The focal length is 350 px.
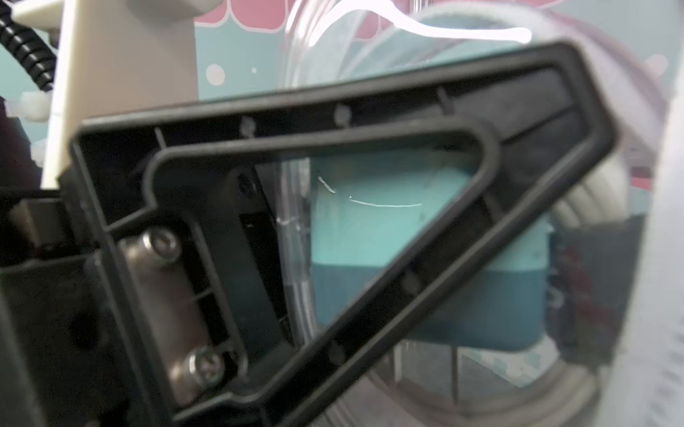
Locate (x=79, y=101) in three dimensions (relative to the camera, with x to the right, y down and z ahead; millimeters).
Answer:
(-58, -23, 76)

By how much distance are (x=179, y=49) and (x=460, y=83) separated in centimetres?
8.7

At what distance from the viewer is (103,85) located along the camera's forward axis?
0.080 meters

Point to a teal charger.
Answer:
[390,217]

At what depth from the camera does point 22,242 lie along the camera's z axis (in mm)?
58

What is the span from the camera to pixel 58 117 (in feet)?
0.243

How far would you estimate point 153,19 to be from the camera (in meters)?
0.095

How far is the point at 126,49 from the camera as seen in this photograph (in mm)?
87

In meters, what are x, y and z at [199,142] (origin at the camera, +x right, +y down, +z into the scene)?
(-0.023, -0.010, 0.055)

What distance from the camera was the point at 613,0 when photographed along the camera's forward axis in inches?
21.97

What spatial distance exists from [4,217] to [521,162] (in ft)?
0.272

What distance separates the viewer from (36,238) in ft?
0.186

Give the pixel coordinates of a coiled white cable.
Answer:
(531, 425)

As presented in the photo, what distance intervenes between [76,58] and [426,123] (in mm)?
78

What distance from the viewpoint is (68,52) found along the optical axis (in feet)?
0.251
